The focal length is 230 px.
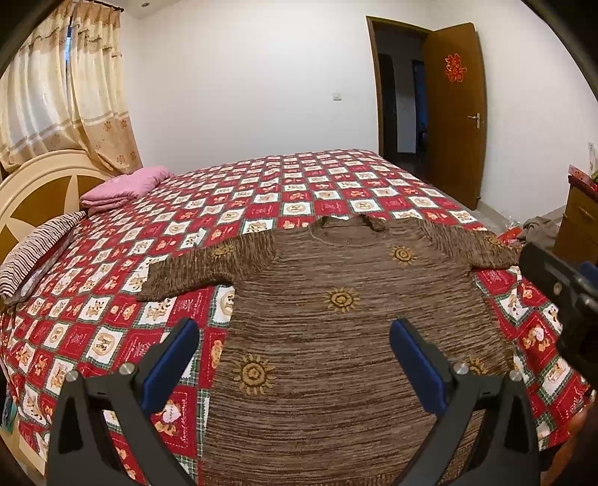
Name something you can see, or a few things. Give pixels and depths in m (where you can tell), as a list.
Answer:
- striped pillow (37, 250)
- red-and-white patterned bed cover (112, 298): 0.382 m
- folded pink blanket (123, 187): 1.059 m
- small brown knitted sweater (336, 337): 0.279 m
- headboard (37, 187)

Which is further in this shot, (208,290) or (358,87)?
(358,87)

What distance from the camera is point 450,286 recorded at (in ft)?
1.013

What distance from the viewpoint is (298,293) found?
0.353 meters

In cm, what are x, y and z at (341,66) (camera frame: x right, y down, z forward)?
(49.5, -188.5, 168.2)

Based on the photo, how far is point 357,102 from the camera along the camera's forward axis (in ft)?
6.274

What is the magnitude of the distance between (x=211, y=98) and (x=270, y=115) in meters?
0.619

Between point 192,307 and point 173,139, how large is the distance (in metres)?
2.228

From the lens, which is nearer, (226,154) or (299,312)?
(299,312)

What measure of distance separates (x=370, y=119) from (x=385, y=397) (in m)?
2.519

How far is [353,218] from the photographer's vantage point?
0.536 meters

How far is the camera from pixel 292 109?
1.922 m

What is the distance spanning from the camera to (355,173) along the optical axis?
33.82 inches

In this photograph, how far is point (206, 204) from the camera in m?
0.778

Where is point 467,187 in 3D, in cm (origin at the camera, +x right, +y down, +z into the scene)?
(185.5, -71.7, 182.1)

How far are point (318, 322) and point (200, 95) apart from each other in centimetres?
233.2

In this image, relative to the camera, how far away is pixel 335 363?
0.248 metres

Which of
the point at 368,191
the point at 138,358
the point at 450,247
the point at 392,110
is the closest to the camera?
the point at 138,358
